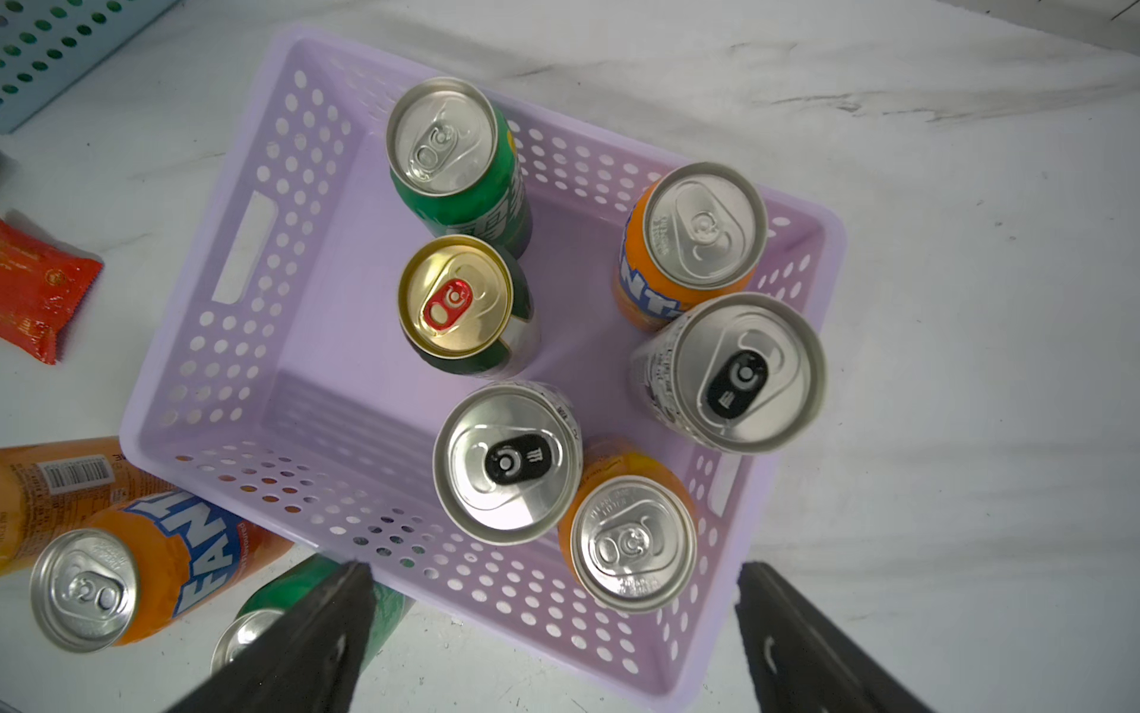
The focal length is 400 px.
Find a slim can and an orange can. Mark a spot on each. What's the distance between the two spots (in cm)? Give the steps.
Slim can: at (453, 154), depth ≈ 19.2 cm
Orange can: at (120, 575), depth ≈ 19.0 cm
Difference across the image ≈ 24.6 cm
Depth difference = 19.2 − 19.0 = 0.2 cm
Straight-line distance = √(difference across the image² + depth difference²) = √(24.6² + 0.2²) = 24.6 cm
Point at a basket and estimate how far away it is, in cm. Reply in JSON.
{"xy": [287, 412], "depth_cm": 30.4}
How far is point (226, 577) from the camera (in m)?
0.232
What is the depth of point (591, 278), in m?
0.296
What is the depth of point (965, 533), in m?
0.271
